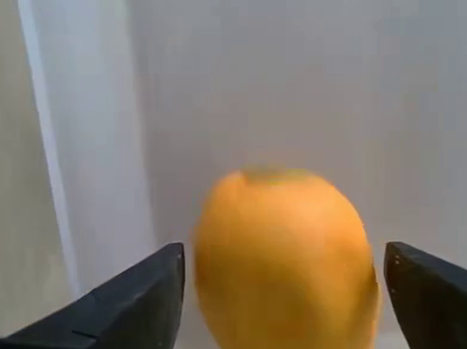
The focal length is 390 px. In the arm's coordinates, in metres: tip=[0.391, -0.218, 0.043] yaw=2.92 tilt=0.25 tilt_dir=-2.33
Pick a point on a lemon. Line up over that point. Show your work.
Lemon: at (283, 280)
Where the gripper would land: (292, 258)
Gap right in the image ≈ -0.006 m
Gap up in the image ≈ -0.002 m
Image right, in the arm's axes = (cos(yaw), sin(yaw)) = (cos(2.92), sin(2.92)) = (-0.976, 0.220)
Image up, in the arm's axes = (-sin(yaw), cos(yaw)) = (-0.220, -0.976)
Move = gap right × image right + gap up × image up = -0.006 × (-0.976, 0.220) + (-0.002) × (-0.220, -0.976) = (0.006, 0.001) m
Target = tip + move = (0.391, -0.218) + (0.006, 0.001) = (0.397, -0.217) m
Distance to move = √(0.006² + 0.001²) = 0.006 m
Lined up already (within 0.02 m)? 0.006 < 0.02, so yes
